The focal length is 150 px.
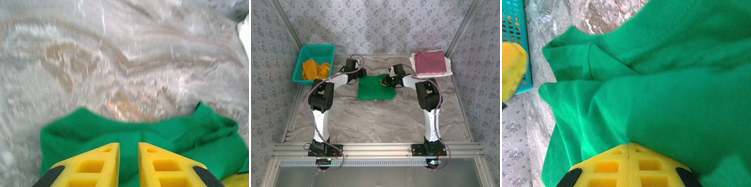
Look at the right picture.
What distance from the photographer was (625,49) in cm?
11.7

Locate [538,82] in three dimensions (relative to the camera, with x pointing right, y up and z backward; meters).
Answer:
(-0.207, 0.026, -0.350)

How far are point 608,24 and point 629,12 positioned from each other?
0.027 m

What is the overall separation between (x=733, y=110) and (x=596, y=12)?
0.146m

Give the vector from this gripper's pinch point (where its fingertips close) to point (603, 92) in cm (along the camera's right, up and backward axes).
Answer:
(-1.7, 3.6, -1.4)

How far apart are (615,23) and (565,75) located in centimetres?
8.9

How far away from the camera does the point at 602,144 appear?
0.106 meters

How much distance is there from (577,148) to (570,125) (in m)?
0.023

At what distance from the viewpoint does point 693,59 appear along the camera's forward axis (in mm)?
83

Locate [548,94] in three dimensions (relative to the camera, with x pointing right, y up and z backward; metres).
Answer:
(-0.086, -0.001, -0.166)

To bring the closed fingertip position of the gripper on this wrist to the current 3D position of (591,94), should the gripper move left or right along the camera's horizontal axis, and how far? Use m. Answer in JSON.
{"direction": "left", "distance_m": 0.030}

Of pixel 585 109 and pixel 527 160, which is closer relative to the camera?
pixel 585 109

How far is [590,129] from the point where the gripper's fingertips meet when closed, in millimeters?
34

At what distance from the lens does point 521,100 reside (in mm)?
587

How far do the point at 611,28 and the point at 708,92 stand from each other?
10.3 cm

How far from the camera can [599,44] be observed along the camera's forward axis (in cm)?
14.2

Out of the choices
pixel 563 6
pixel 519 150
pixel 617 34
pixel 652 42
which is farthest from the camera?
pixel 519 150

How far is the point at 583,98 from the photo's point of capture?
12.4cm

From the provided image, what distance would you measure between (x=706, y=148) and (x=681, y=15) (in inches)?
2.72

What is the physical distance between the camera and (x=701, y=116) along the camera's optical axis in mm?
67

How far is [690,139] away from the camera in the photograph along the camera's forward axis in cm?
6.9

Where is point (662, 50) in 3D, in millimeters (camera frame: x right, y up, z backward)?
(23, 27, -97)

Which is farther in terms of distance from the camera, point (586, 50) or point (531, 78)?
point (531, 78)

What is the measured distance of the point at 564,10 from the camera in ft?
0.672

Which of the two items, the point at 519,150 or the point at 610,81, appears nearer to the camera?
the point at 610,81

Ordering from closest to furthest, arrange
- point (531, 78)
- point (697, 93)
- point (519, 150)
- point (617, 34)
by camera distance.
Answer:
point (697, 93), point (617, 34), point (531, 78), point (519, 150)

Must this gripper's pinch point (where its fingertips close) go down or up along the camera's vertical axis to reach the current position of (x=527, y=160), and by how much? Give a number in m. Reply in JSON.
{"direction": "down", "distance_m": 0.240}
